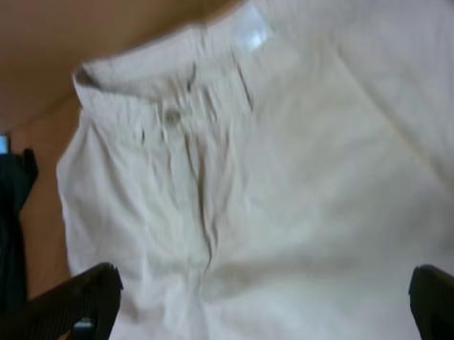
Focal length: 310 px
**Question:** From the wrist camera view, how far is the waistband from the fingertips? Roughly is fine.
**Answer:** Looks like 300 mm.

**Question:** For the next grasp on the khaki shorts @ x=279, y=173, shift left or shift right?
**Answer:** Right for the khaki shorts.

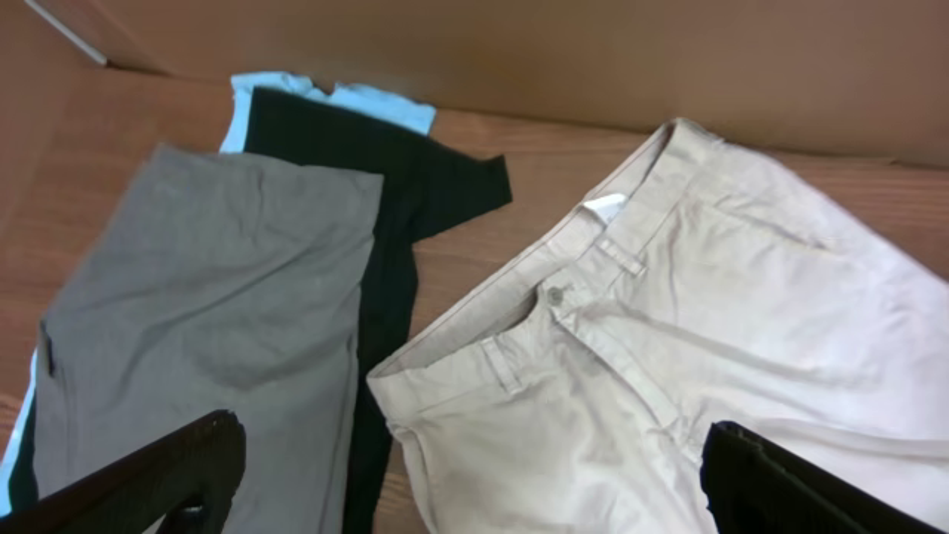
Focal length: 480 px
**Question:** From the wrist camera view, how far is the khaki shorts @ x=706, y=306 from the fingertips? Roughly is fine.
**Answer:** Looks like 430 mm.

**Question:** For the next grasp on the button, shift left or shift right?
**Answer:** Right for the button.

